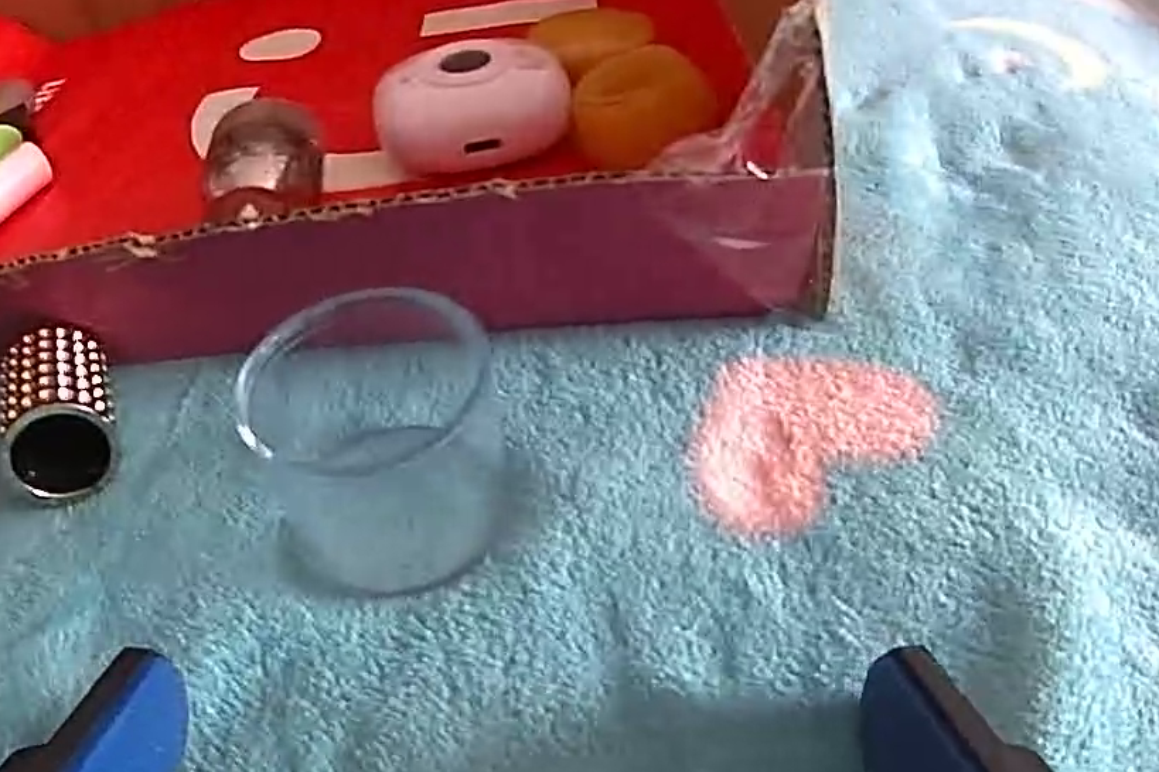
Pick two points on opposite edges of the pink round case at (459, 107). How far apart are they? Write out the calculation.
True size ≈ 4.8 cm
Edge pixels: (376, 124), (569, 85)
Apparent size = √((569 - 376)² + (124 - 85)²) = 197 px
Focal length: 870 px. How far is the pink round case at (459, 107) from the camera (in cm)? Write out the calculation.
Depth = focal length × true size / apparent size = 870 × 4.8 / 197 = 21.2 cm
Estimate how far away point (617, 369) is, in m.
0.166
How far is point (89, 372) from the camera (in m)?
0.158
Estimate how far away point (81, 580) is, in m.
0.145
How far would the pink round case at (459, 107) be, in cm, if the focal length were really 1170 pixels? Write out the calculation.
Depth = focal length × true size / apparent size = 1170 × 4.8 / 197 = 28.5 cm
